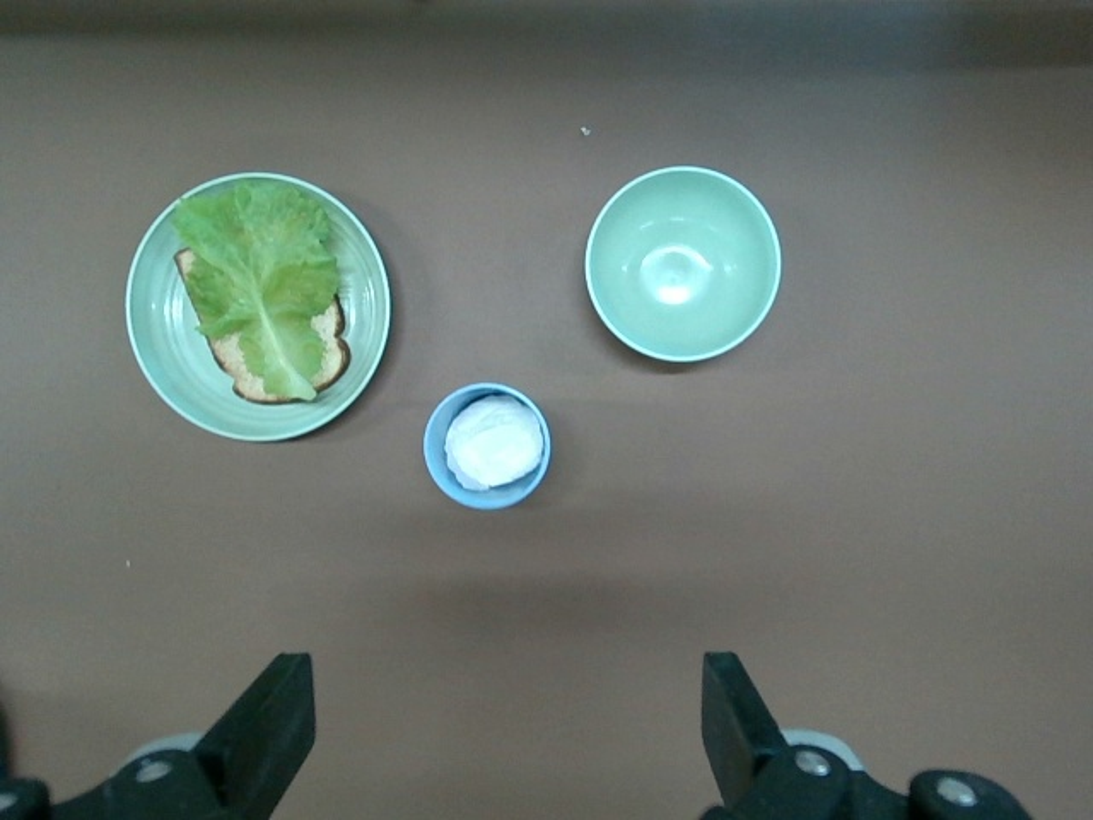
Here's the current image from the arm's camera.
(1) Which way should the gripper drift, right or left, to steer clear of the green plate at (369, 325)?
Solution: Right
(2) Which way, left or right, is the correct direction to pan the camera to centre the green plate at (369, 325)?
Solution: Left
